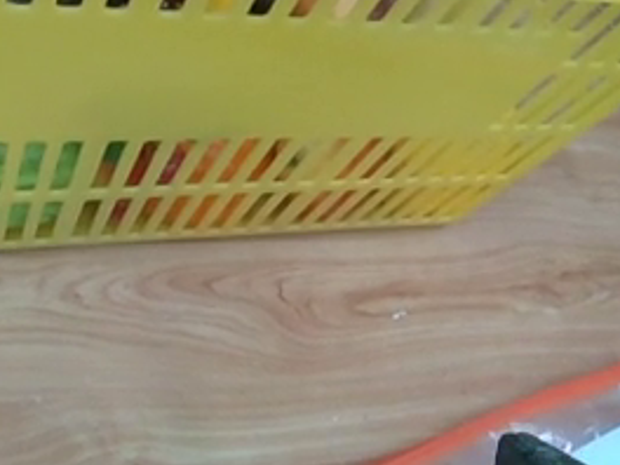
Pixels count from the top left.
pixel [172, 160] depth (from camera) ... 40.3 cm
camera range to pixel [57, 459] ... 39.7 cm
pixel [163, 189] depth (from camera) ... 41.6 cm
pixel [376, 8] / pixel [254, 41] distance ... 5.0 cm
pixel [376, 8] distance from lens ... 34.4 cm
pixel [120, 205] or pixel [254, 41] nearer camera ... pixel [254, 41]
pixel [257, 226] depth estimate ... 48.7 cm
